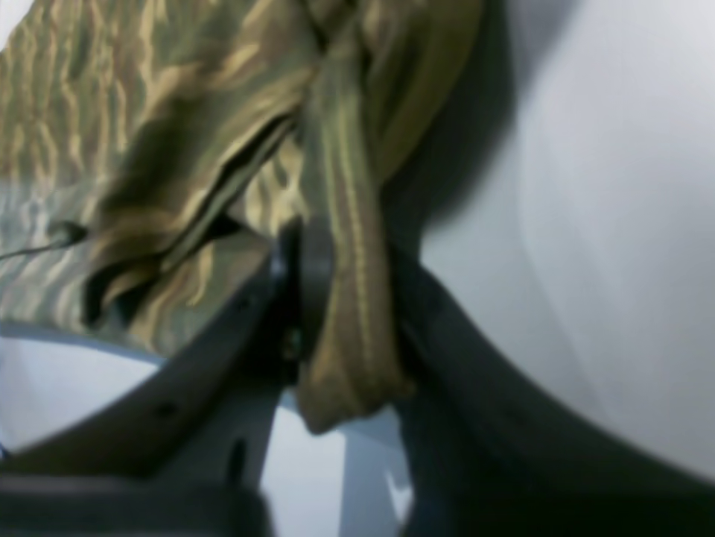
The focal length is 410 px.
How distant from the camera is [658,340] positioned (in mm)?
106

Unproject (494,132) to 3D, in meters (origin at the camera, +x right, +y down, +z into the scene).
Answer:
(0.044, -0.044, 0.134)

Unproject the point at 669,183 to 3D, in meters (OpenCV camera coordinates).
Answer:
(0.079, -0.022, 0.107)

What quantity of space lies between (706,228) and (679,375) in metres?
0.04

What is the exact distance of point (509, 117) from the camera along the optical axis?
131mm

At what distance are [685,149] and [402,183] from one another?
7.6 centimetres

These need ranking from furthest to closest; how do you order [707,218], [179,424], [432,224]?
[432,224] > [707,218] > [179,424]

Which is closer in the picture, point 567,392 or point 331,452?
point 567,392

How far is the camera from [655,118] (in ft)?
0.36

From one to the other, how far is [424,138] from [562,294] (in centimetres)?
6.8

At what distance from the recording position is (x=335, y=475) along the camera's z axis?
0.537ft

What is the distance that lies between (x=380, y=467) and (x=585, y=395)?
76mm

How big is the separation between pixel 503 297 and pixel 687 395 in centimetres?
4.9

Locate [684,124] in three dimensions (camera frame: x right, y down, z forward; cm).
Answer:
(8.2, -3.6, 10.6)

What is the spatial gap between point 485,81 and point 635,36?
40mm

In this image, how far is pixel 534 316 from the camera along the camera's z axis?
12.3 centimetres

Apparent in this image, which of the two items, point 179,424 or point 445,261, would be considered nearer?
point 179,424

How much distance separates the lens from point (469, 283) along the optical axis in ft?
0.44

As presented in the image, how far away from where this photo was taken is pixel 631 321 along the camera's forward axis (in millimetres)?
109

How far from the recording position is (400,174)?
5.62 inches

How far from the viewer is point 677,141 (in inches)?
4.21

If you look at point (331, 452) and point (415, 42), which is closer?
point (415, 42)

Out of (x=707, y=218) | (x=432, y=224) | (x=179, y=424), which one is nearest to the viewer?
(x=179, y=424)
